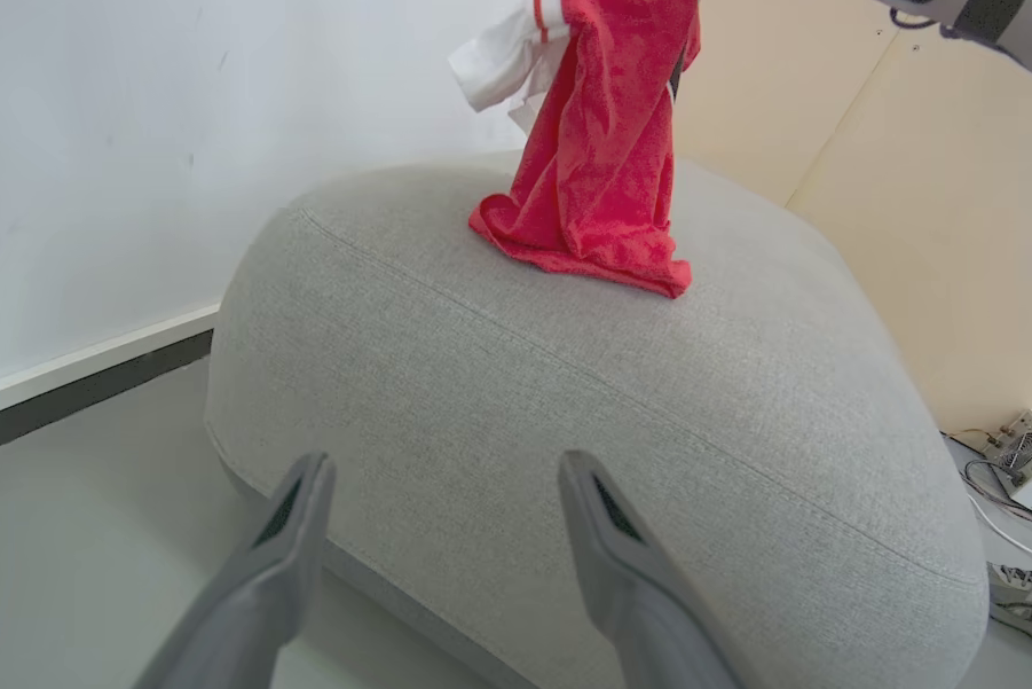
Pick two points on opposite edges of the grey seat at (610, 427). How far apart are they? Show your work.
True size ≈ 51.9 cm
Opposite edges: (289, 204), (965, 673)
Size in the image = √((965 − 289)² + (673 − 204)²) = 823 px
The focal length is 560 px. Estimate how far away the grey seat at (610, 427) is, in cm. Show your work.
Distance from the camera = focal length × true size ÷ size in the image = 560 × 51.9 ÷ 823 = 35.3 cm
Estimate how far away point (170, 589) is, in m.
0.49
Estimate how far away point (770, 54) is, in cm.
117.0
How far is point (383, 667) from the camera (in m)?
0.50
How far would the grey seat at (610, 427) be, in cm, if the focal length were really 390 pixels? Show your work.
Distance from the camera = focal length × true size ÷ size in the image = 390 × 51.9 ÷ 823 = 24.6 cm
